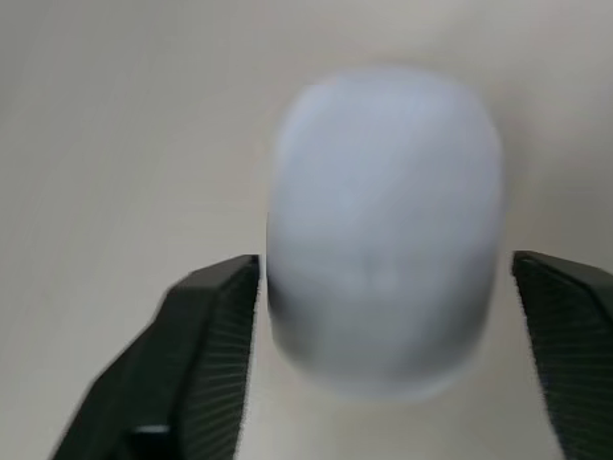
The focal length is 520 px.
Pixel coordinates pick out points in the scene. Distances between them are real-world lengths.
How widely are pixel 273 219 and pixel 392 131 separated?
0.026 metres

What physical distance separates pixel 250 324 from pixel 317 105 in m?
0.041

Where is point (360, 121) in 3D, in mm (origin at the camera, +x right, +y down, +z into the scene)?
(10, -19, 91)

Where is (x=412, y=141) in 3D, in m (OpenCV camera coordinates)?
(0.018, -0.015, 0.087)

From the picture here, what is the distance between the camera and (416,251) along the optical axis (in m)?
0.082

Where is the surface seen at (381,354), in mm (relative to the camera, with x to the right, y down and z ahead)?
(13, 21, 86)

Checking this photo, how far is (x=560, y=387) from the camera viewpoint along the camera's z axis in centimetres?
7.8

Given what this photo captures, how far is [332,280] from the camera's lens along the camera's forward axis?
0.279 ft

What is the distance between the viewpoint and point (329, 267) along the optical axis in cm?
8.5

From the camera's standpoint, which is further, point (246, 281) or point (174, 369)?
point (246, 281)

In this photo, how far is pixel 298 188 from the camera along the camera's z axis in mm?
90

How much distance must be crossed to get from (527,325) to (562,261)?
1.3 cm

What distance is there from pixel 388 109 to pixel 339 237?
25 millimetres

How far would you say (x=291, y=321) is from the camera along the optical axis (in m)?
0.093

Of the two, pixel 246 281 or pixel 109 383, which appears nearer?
pixel 109 383

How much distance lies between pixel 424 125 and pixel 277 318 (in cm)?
4.4

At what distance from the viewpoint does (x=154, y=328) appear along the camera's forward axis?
71 millimetres

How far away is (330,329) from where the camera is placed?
87mm

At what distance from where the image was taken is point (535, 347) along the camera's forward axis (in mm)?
88

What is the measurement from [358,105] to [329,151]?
0.011 metres
